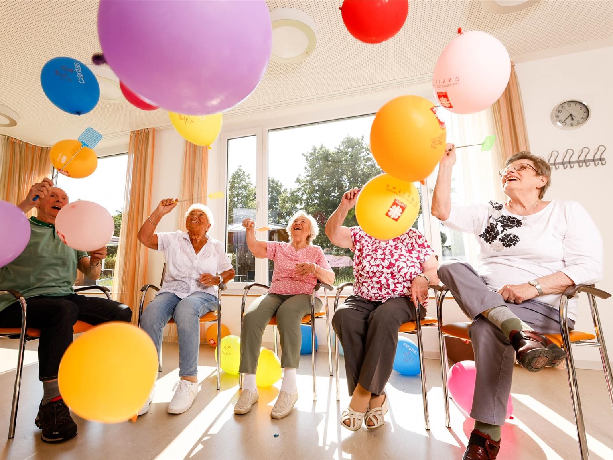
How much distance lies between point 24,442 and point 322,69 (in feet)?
10.0

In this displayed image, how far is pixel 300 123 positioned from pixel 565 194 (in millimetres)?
2431

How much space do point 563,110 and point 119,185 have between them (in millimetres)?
4677

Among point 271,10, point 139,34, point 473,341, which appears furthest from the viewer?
point 271,10

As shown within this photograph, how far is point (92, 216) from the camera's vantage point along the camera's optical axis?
154 centimetres

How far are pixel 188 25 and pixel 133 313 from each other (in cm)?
371

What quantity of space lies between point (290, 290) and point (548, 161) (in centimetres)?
228

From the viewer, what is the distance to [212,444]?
4.39ft

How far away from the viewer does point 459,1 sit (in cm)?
232

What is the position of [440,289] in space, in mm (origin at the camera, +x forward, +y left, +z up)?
(1565, -603, -269)

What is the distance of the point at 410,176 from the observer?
49.3 inches

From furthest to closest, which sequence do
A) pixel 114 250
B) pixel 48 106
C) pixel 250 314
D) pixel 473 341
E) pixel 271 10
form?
1. pixel 114 250
2. pixel 48 106
3. pixel 271 10
4. pixel 250 314
5. pixel 473 341

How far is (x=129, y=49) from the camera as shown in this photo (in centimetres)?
72

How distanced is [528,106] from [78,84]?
3.17 m

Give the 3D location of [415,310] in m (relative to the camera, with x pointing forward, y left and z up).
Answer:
(1.66, -0.52, -0.38)

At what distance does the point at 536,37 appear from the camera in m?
2.66

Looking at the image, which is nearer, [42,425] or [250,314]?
[42,425]

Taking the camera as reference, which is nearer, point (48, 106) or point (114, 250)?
point (48, 106)

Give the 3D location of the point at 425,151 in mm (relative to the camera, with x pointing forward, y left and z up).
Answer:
(1193, -408, 269)

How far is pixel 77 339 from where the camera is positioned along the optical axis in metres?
1.00

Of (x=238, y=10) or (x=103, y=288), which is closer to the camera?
(x=238, y=10)

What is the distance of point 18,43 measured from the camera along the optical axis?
2.53 metres
